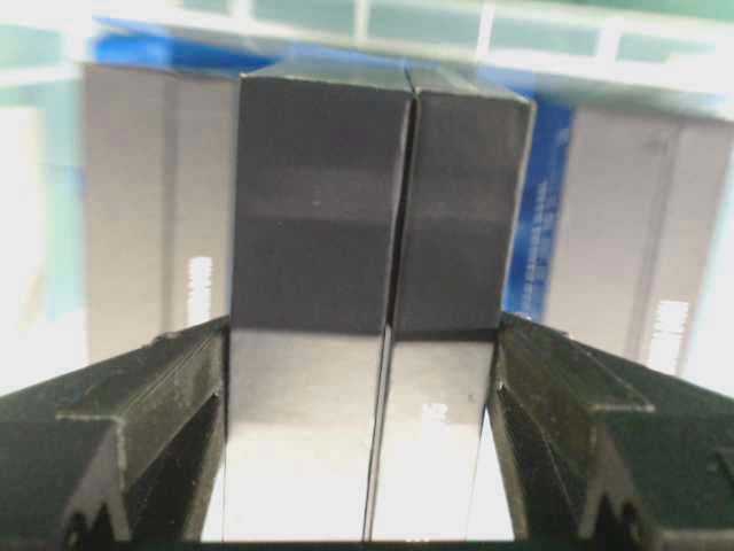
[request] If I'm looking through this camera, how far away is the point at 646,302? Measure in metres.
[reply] 0.243 metres
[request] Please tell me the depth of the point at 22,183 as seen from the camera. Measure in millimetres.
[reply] 277 millimetres
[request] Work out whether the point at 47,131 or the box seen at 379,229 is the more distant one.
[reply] the point at 47,131
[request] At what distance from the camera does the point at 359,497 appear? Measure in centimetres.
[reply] 15.6 centimetres
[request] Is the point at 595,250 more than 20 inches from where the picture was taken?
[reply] no
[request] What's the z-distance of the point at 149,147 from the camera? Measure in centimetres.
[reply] 24.2 centimetres
